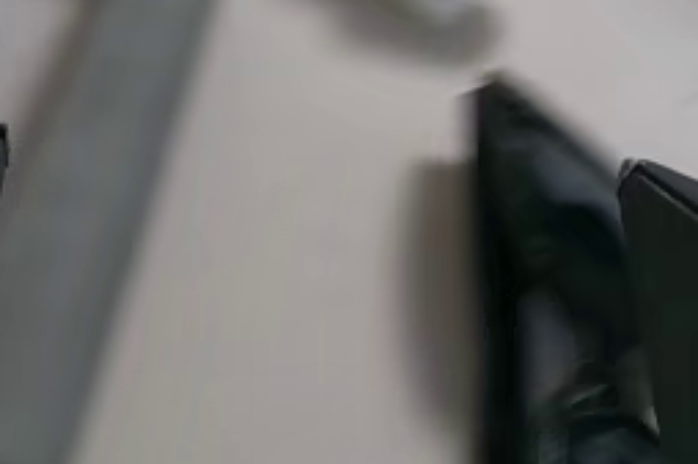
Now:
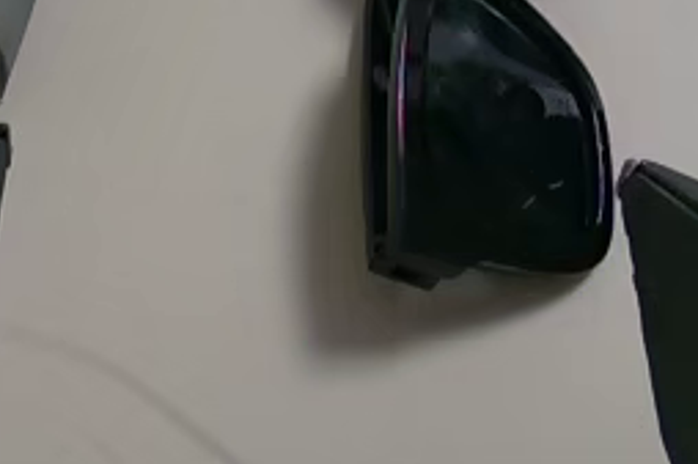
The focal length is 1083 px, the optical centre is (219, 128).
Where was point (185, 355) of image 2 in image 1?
out of view
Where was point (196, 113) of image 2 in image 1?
out of view
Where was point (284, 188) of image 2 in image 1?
out of view
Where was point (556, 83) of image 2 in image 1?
out of view
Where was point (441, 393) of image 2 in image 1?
out of view
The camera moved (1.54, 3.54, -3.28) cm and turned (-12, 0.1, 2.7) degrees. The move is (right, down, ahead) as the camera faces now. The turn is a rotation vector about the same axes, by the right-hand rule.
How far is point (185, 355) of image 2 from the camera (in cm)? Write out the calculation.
Same point in image 1: out of view, so can't triangulate
Estimated depth ≈ 17.9 cm
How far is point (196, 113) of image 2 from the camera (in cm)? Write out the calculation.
Same point in image 1: out of view, so can't triangulate
Estimated depth ≈ 20.9 cm
